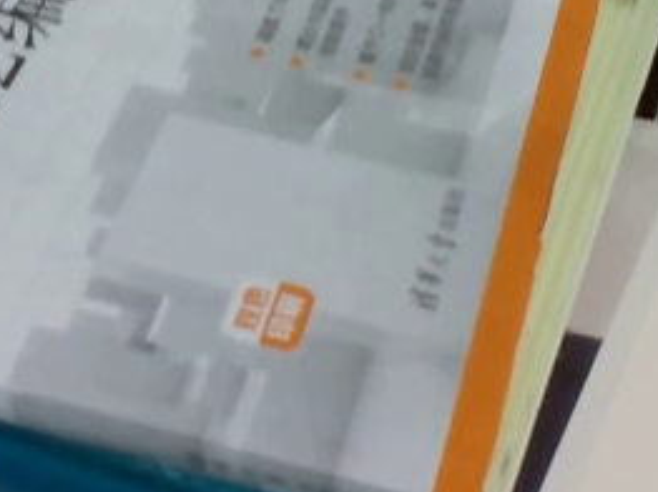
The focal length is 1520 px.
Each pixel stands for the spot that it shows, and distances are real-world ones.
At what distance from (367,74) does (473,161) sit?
0.103 ft

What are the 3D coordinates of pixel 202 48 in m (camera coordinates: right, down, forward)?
(-0.027, -0.041, 0.317)

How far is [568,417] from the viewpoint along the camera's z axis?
37.2cm

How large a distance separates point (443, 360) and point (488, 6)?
9.5cm

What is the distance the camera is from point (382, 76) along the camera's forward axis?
1.031 ft

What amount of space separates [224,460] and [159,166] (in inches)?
2.53

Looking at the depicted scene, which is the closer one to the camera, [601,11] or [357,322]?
[357,322]

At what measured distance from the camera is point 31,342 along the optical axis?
0.882 feet

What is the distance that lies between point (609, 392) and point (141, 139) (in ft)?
0.474

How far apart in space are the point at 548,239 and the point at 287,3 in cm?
7.8

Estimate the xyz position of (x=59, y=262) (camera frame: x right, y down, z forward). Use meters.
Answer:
(-0.049, 0.003, 0.280)

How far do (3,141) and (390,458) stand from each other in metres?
0.101

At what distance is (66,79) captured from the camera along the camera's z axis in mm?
309

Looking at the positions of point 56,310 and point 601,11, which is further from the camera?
point 601,11

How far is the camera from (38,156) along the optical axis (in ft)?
0.969

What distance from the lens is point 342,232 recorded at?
0.287 metres

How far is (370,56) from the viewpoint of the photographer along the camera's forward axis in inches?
12.51

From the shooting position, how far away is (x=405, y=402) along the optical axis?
26.4 centimetres

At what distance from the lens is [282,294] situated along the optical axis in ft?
0.909

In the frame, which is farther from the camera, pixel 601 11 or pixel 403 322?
pixel 601 11

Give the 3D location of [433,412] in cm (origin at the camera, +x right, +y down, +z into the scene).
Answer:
(1.8, 2.9, 26.3)
